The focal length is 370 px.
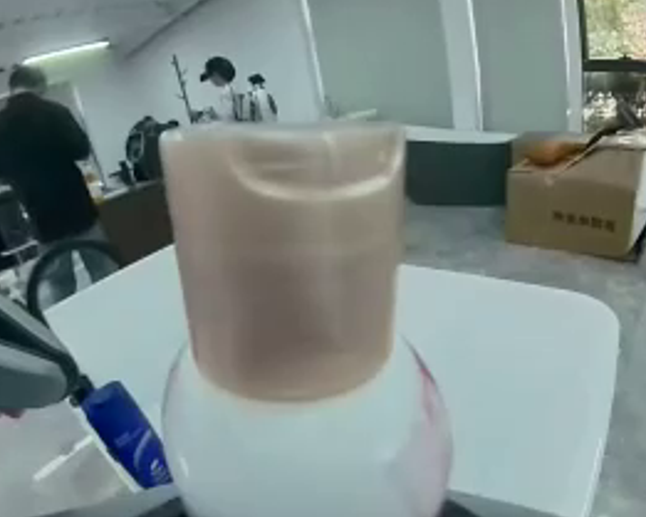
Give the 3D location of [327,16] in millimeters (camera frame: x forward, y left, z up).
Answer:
(3715, -62, 2635)

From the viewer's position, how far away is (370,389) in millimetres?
66

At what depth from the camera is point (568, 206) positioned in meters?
1.948

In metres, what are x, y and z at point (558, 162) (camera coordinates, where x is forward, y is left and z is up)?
(2.139, -1.486, 0.630)

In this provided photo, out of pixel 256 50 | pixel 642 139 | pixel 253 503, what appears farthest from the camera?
pixel 256 50

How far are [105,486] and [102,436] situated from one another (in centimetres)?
111.2

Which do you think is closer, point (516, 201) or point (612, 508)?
point (612, 508)

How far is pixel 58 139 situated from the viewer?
1.519m

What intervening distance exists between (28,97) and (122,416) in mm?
1864

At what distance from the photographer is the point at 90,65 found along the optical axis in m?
4.766

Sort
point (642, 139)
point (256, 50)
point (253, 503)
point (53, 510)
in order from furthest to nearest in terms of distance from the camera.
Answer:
1. point (256, 50)
2. point (642, 139)
3. point (53, 510)
4. point (253, 503)

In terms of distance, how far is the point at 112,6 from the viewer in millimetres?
3812

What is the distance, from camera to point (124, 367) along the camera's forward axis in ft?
2.767

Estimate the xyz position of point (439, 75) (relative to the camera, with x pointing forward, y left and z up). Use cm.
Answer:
(342.1, -113.3, 180.0)

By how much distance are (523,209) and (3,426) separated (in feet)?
10.483

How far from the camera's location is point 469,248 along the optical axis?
234.5cm

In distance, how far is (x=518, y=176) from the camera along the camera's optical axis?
83.89 inches

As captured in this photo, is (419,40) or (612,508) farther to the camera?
(419,40)

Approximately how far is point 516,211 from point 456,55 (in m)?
1.896

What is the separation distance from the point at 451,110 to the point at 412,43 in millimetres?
767

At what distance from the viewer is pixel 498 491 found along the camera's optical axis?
37.1 cm

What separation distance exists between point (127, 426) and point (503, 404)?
1.635ft

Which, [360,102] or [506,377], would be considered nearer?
[506,377]
